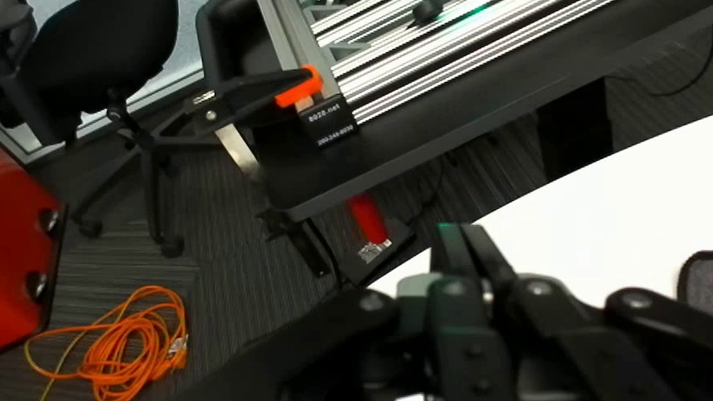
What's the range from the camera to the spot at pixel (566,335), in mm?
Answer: 103
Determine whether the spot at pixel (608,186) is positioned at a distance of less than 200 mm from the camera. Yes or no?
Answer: no
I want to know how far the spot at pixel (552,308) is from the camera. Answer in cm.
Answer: 12.0
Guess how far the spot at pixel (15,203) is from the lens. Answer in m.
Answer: 1.796
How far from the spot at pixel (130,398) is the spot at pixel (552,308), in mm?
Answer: 1496
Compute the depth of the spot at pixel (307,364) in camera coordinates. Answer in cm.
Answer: 10.1
